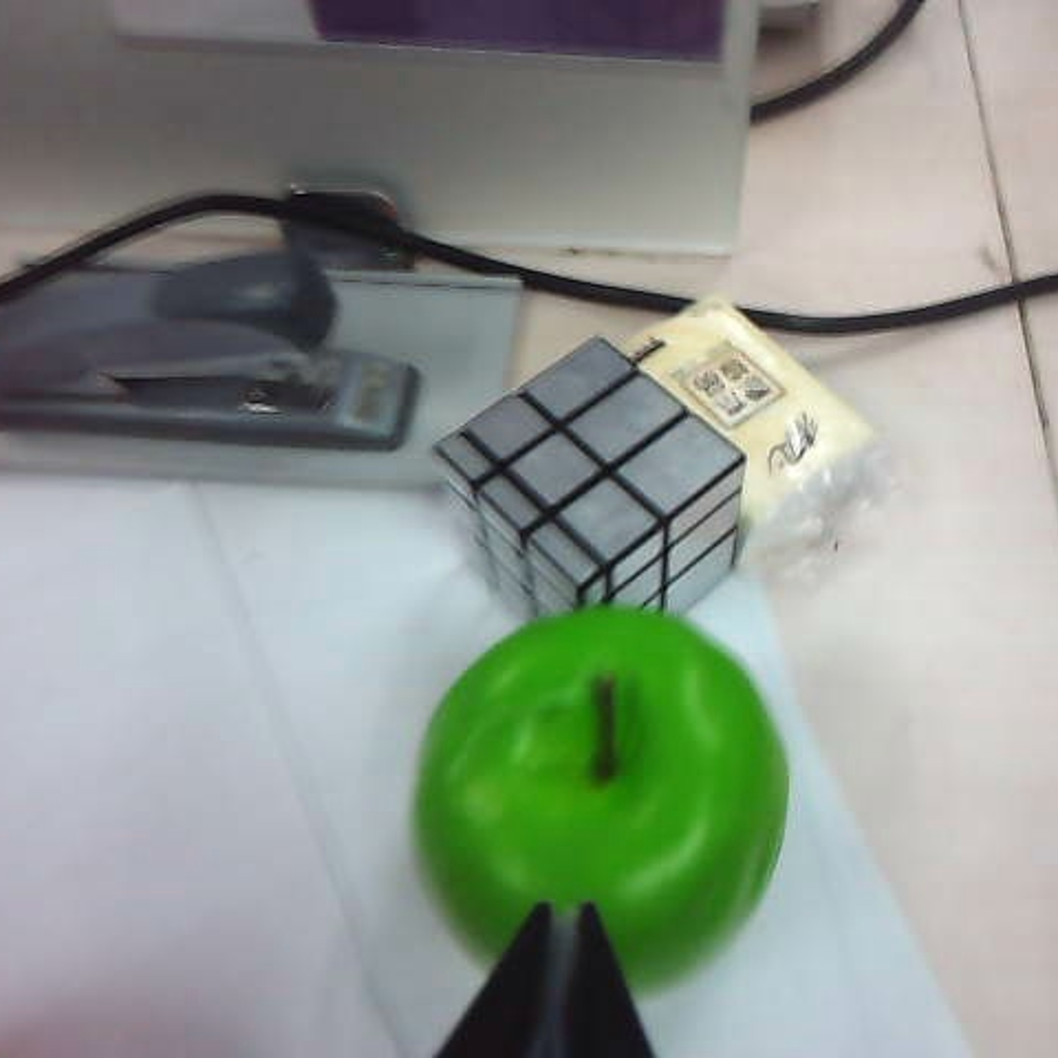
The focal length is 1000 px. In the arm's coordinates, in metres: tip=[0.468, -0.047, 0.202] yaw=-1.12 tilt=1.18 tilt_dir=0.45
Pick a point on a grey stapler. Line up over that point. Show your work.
Grey stapler: pixel (192, 355)
Where the gripper would land: below the picture
Gap right in the picture ≈ -0.132 m
Gap up in the picture ≈ 0.183 m
Picture right, in the arm's axes = (cos(yaw), sin(yaw)) = (cos(-1.12), sin(-1.12)) = (0.436, -0.900)
Picture up, in the arm's axes = (-sin(yaw), cos(yaw)) = (0.900, 0.436)
Move = gap right × picture right + gap up × picture up = -0.132 × (0.436, -0.900) + 0.183 × (0.900, 0.436) = (0.107, 0.199) m
Goal = tip + move = (0.468, -0.047) + (0.107, 0.199) = (0.575, 0.152) m
Length of the move = √(0.107² + 0.199²) = 0.226 m
Lined up before moving (within 0.02 m)? 0.226 ≥ 0.02, so no
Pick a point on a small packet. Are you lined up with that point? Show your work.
Small packet: pixel (787, 441)
Where the gripper would land: below the picture
Gap right in the picture ≈ 0.041 m
Gap up in the picture ≈ 0.163 m
Picture right, in the arm's axes = (cos(yaw), sin(yaw)) = (cos(-1.12), sin(-1.12)) = (0.436, -0.900)
Picture up, in the arm's axes = (-sin(yaw), cos(yaw)) = (0.900, 0.436)
Move = gap right × picture right + gap up × picture up = 0.041 × (0.436, -0.900) + 0.163 × (0.900, 0.436) = (0.165, 0.034) m
Goal = tip + move = (0.468, -0.047) + (0.165, 0.034) = (0.633, -0.013) m
Length of the move = √(0.165² + 0.034²) = 0.168 m
Lined up (within 0.02 m)? 0.168 ≥ 0.02, so no
